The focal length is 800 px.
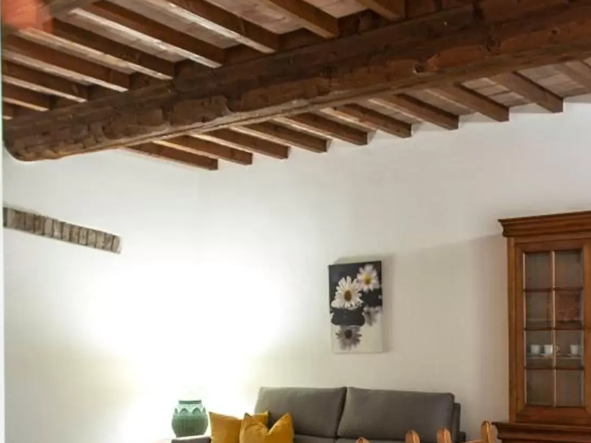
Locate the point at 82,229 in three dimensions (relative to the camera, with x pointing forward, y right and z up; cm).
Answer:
(678, -158, -10)

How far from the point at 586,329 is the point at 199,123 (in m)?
2.61

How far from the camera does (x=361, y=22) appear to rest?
423 centimetres

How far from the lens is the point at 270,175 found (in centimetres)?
699

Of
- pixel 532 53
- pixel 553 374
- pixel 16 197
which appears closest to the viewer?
pixel 532 53

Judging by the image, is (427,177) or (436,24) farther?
(427,177)

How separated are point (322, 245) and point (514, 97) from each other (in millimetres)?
2077

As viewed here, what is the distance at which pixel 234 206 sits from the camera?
23.8ft

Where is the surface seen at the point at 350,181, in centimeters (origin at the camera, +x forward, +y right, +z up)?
(638, 45, 30)

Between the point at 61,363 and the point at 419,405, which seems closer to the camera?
the point at 419,405

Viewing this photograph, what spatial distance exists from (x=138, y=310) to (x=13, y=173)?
1.39 metres

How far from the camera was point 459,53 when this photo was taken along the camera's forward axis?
3.87 meters

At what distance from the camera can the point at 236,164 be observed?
729 cm

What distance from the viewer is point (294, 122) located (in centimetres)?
597

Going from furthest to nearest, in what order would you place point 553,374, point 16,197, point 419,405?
point 16,197 > point 419,405 > point 553,374

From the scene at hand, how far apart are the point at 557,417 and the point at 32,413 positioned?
153 inches

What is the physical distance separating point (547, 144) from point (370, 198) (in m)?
1.52

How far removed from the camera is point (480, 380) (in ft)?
17.5

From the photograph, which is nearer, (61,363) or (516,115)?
(516,115)

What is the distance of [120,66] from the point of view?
5.20 metres

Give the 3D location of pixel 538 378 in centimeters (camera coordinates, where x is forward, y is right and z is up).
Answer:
(457, 145, -93)

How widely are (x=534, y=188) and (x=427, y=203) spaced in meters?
0.88

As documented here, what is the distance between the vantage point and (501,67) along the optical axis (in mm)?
3842
